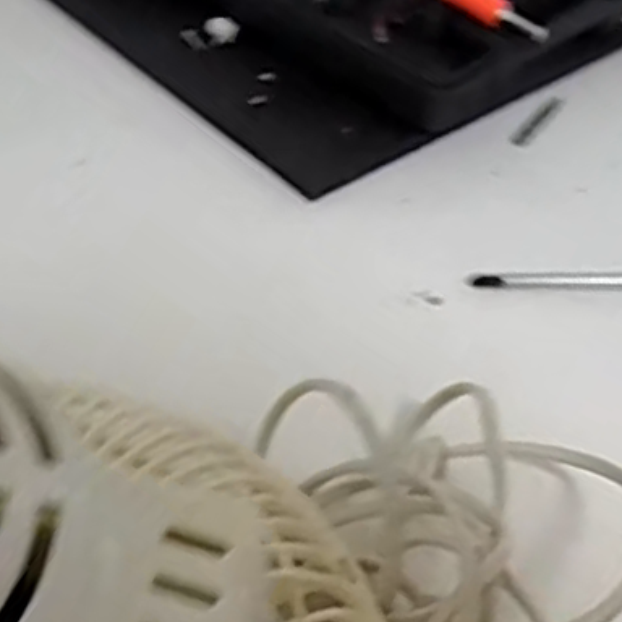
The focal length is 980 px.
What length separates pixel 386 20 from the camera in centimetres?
49.2

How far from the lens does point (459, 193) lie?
0.448 m

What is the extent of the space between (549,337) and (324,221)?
0.356ft

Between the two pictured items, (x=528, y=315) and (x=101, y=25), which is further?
(x=101, y=25)

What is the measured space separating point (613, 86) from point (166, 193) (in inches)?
9.36

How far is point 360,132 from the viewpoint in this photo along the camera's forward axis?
462mm

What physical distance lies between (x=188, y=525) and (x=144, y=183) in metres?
0.295

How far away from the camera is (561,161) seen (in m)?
0.466

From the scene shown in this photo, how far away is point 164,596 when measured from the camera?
16.4cm

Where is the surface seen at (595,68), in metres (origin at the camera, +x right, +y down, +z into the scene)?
(0.151, -0.128, 0.516)

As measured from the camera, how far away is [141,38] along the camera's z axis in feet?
1.681

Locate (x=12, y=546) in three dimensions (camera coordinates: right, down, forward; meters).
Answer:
(-0.044, 0.034, 0.147)

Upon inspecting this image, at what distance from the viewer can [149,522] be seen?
17.3cm

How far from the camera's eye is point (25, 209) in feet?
1.460

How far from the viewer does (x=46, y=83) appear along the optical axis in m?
0.487

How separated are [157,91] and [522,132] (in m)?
0.182

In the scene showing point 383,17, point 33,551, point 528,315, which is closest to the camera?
point 33,551

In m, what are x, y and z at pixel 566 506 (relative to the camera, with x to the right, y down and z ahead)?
(0.084, 0.064, 0.330)

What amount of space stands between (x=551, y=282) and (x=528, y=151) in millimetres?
93

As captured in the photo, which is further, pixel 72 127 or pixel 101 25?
pixel 101 25

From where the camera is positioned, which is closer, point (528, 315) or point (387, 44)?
point (528, 315)

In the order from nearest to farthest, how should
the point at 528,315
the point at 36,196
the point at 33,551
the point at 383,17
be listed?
the point at 33,551 < the point at 528,315 < the point at 36,196 < the point at 383,17

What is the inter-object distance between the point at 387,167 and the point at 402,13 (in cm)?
9.4
